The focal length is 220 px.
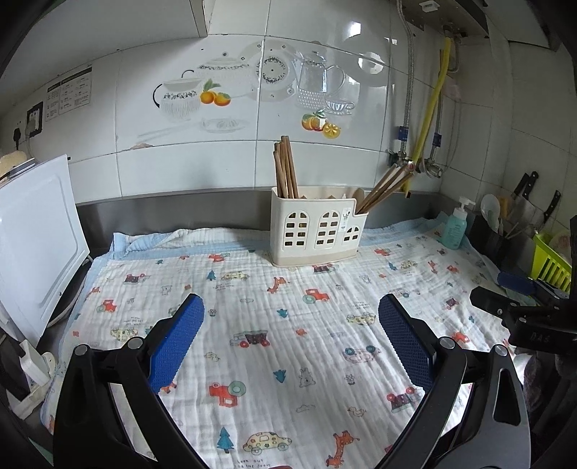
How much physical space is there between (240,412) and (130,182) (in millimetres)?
495

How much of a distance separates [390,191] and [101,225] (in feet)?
2.154

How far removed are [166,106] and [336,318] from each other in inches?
20.32

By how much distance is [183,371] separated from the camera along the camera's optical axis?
0.703 feet

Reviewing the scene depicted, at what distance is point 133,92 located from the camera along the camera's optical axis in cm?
30.9

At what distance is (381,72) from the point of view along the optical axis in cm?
43.1

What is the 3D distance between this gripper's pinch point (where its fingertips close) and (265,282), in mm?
264

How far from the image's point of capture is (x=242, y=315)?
314 millimetres

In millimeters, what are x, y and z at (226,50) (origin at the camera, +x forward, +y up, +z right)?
(330, 380, -134)

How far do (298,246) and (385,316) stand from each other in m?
0.319

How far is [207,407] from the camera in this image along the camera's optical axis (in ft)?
0.585

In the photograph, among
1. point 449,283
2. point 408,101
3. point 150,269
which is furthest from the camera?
point 408,101

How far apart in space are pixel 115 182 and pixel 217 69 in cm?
34.0

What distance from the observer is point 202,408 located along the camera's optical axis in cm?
17.6

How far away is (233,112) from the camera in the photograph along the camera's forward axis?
0.406m

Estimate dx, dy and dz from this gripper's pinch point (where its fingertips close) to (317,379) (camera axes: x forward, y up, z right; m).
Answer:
(0.100, -0.146, 0.033)

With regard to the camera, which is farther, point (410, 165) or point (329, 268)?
point (410, 165)

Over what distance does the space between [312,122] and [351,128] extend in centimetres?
10.4

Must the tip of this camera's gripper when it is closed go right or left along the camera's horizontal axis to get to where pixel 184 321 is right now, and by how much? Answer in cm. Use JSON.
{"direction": "left", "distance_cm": 4.9}

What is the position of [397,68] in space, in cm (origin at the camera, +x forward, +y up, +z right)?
(43.0, 45.1, 29.0)

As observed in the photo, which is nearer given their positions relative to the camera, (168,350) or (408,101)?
(168,350)

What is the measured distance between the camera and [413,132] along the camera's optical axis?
538mm

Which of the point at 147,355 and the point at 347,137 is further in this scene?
the point at 347,137

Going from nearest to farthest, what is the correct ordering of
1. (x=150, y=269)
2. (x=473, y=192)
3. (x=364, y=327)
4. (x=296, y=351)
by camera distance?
1. (x=296, y=351)
2. (x=364, y=327)
3. (x=150, y=269)
4. (x=473, y=192)

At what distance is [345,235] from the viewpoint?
0.438 metres

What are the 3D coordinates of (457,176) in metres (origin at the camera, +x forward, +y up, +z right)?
(0.590, 0.197, 0.575)

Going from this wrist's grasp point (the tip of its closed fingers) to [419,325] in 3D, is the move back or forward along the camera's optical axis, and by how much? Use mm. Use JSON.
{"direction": "back", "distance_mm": 53}
